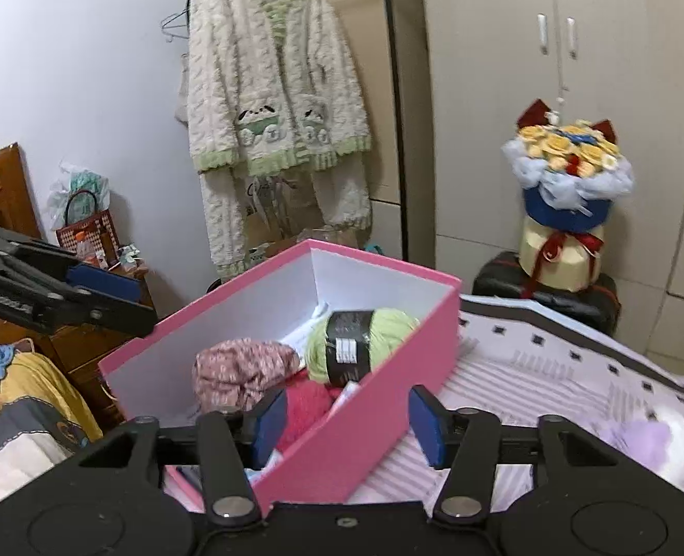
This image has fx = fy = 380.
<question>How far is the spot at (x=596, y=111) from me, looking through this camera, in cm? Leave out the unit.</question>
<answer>69.7</answer>
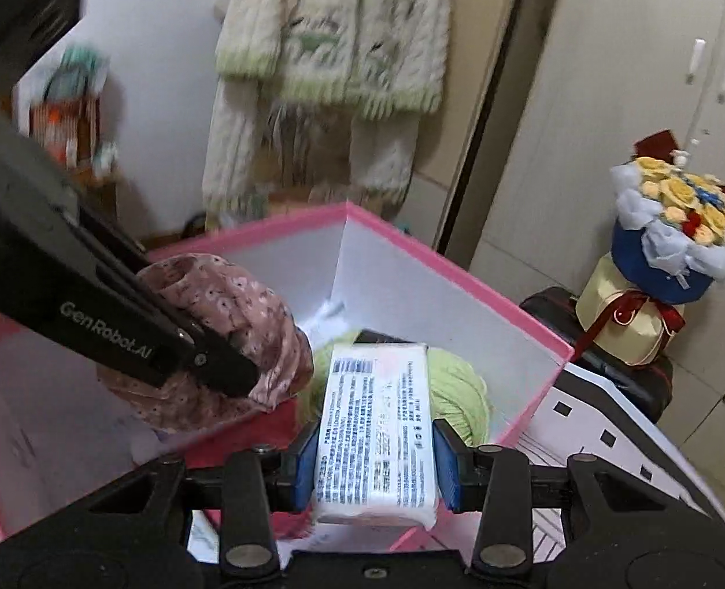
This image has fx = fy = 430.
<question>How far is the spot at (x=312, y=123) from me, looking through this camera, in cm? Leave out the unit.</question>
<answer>136.2</answer>
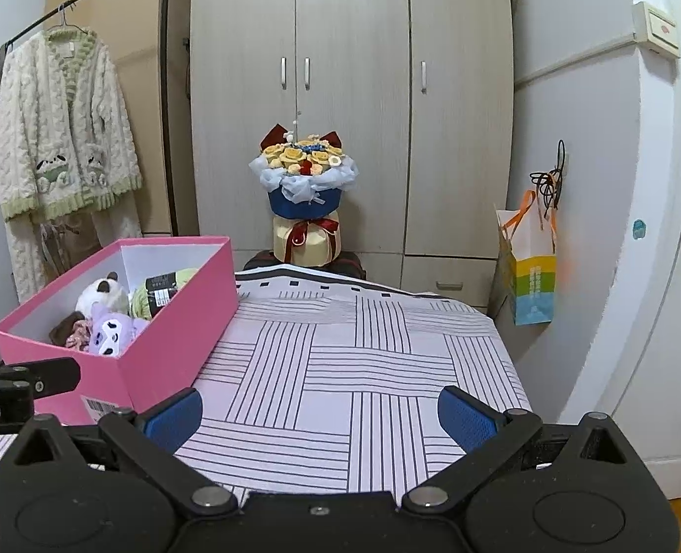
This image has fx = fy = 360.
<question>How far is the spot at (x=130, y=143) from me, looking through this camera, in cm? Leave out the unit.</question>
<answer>109.0</answer>
